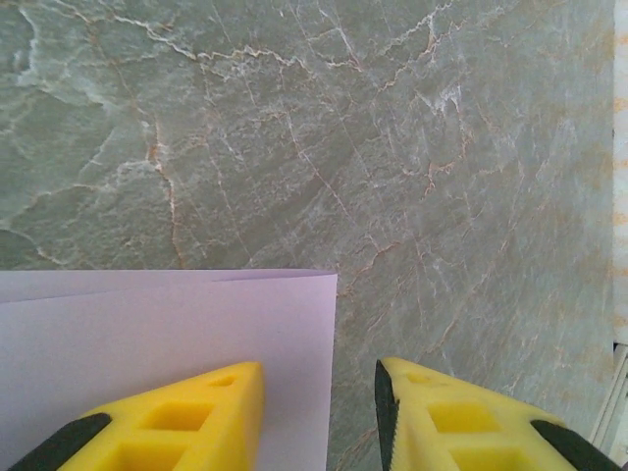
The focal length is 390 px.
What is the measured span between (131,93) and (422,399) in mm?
81

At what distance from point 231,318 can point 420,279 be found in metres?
0.088

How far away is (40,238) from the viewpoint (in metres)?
0.067

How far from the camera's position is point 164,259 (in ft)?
0.271

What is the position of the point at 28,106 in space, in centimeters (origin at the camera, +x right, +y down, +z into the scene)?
(-4.8, -2.2, 6.5)

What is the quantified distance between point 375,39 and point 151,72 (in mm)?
79

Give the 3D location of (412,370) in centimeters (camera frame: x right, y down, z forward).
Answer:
(2.2, 2.9, 8.2)

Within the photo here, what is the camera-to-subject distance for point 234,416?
69mm

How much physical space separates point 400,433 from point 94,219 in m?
0.068

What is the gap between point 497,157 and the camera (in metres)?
0.199

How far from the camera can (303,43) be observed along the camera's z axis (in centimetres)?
10.6

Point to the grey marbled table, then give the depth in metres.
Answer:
(295, 118), 0.106 metres

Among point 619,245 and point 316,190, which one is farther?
point 619,245

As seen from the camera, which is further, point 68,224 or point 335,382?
point 335,382

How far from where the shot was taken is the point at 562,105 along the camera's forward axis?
0.273 m

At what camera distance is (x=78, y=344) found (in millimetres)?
71

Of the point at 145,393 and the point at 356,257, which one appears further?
the point at 356,257

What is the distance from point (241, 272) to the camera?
0.096 metres
